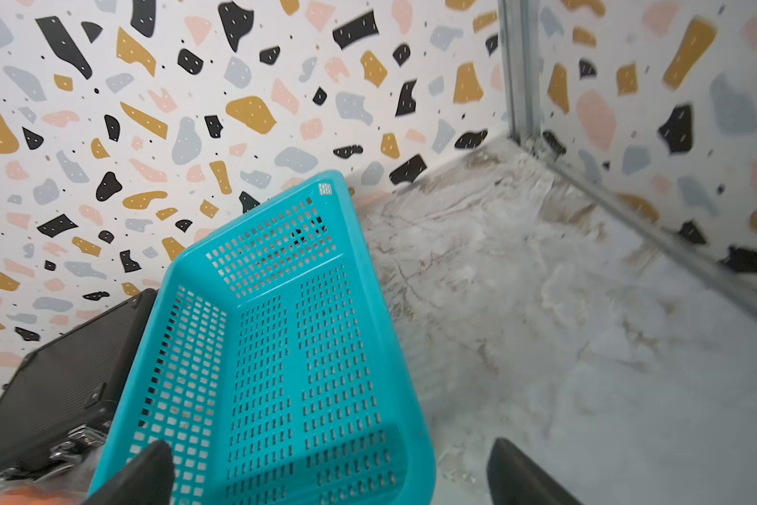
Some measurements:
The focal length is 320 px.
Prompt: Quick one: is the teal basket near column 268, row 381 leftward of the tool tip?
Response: yes

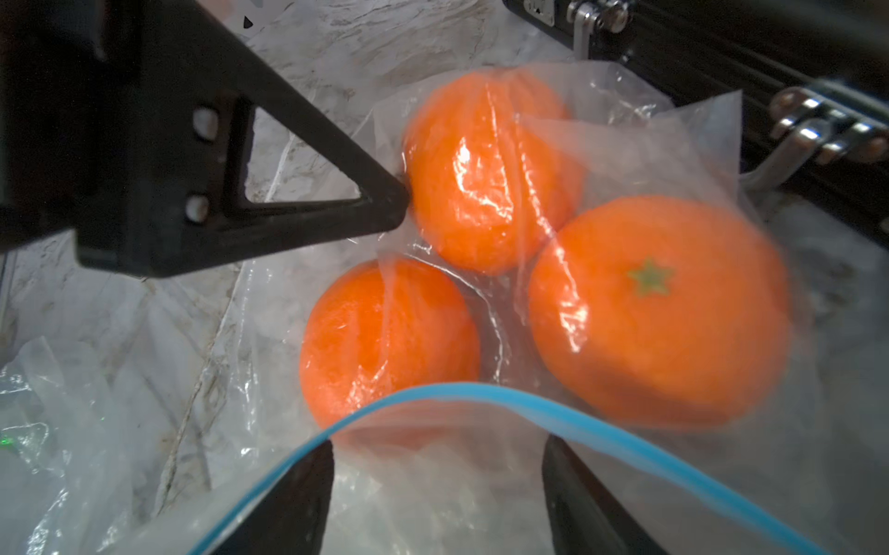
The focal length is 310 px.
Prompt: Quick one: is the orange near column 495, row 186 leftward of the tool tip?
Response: no

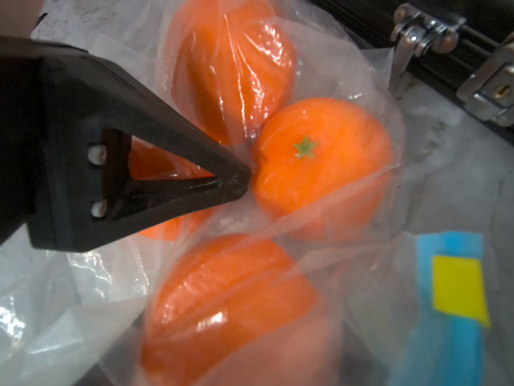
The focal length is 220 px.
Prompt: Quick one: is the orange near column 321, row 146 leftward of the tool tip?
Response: no

